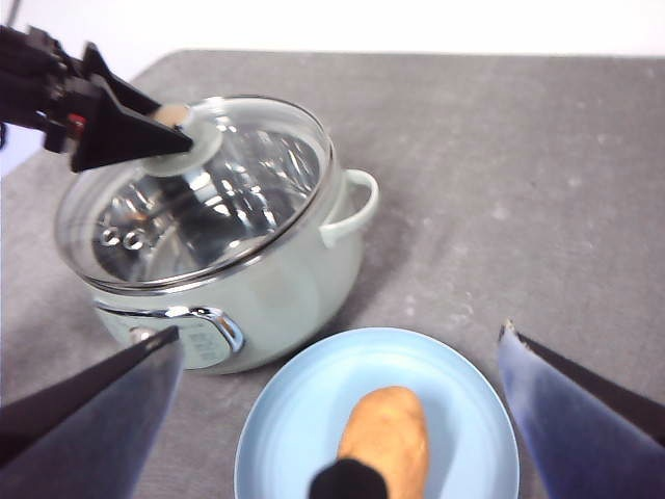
1. How far off is pixel (x=429, y=162) from whoever took this picture?
a: 5.6 inches
b: 14.2 inches
c: 8.9 inches
d: 22.6 inches
d
2. From the camera, how far is pixel (x=455, y=121)?
a: 14.5 inches
b: 68.9 inches
c: 41.0 inches
d: 24.4 inches
d
3. Tell me how far into the scene pixel (x=575, y=475) sits, measured from the camera.
a: 3.6 inches
b: 7.4 inches
a
